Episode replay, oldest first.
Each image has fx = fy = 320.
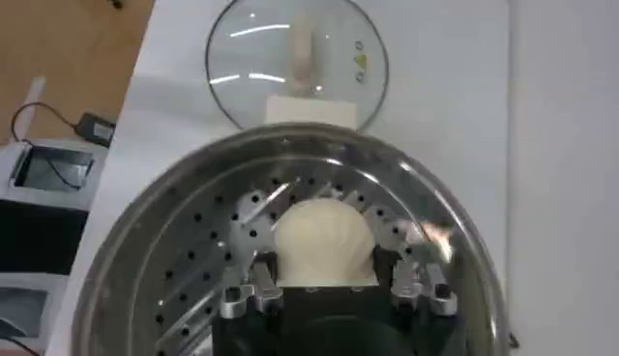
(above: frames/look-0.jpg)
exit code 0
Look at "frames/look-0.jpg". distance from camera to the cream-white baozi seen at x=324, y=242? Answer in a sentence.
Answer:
I'd estimate 187 millimeters.
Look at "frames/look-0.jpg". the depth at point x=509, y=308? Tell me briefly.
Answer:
441 millimeters from the camera.
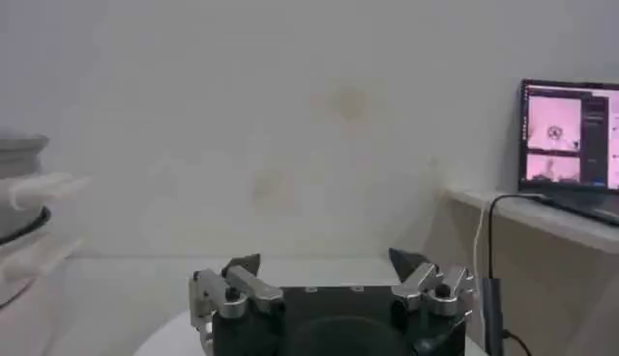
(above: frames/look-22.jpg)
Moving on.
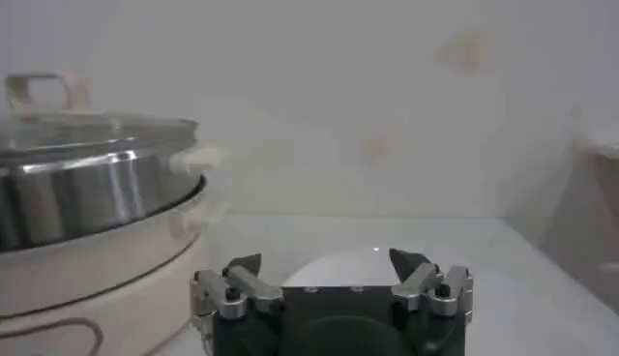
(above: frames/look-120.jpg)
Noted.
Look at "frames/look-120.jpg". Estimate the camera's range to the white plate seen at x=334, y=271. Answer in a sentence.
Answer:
It's about 431 millimeters away.
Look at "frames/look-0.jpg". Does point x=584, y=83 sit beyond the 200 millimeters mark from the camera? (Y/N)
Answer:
Y
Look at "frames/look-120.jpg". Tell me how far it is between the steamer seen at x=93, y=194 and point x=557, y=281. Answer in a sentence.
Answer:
I get 557 millimeters.
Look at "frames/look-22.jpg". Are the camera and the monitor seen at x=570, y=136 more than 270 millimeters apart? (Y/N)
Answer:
Y
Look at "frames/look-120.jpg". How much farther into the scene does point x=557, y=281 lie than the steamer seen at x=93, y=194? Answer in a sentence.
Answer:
Point x=557, y=281 is farther by 176 millimeters.
